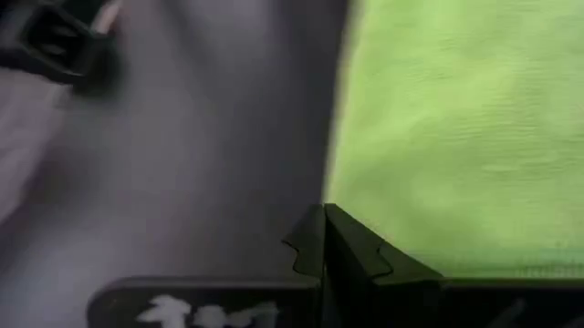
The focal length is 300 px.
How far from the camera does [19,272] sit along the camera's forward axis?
17.5 cm

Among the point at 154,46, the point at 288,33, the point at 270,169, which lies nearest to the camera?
the point at 270,169

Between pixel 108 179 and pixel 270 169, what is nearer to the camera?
pixel 270 169

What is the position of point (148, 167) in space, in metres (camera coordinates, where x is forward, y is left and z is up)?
(0.174, 0.085, -0.001)

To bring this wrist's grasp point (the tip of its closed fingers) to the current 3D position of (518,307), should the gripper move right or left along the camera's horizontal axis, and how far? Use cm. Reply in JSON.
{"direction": "right", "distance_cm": 1.7}

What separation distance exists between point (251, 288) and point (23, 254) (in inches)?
8.60

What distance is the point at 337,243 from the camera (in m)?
0.08

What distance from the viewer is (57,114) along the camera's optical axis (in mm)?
229

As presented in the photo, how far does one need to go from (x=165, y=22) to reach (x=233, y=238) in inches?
7.52

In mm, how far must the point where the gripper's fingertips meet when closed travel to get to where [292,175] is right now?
35

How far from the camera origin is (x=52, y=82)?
9.17 inches

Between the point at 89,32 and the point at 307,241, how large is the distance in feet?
0.87

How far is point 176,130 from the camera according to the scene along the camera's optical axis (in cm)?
17.8

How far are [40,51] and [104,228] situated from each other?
5.83 inches

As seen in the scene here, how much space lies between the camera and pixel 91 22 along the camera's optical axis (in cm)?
24.6

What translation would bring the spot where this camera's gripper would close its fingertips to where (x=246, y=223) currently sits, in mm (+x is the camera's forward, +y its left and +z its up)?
(28, 32, -8)

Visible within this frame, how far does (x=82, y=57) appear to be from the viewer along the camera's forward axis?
0.764ft

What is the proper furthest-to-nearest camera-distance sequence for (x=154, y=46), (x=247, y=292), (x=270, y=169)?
1. (x=154, y=46)
2. (x=270, y=169)
3. (x=247, y=292)

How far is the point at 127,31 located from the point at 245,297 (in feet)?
0.93

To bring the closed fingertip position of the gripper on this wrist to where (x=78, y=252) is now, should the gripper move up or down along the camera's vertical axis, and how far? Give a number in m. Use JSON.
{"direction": "down", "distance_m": 0.031}

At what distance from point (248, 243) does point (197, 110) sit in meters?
0.09

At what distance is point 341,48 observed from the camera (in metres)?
0.16

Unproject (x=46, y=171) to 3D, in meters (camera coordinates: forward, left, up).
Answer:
(0.205, 0.172, -0.005)

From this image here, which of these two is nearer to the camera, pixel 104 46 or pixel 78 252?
pixel 78 252

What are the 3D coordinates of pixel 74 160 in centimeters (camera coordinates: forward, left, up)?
(20.0, 14.8, 0.3)

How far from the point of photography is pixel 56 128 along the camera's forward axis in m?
0.22

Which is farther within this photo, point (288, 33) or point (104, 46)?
point (104, 46)
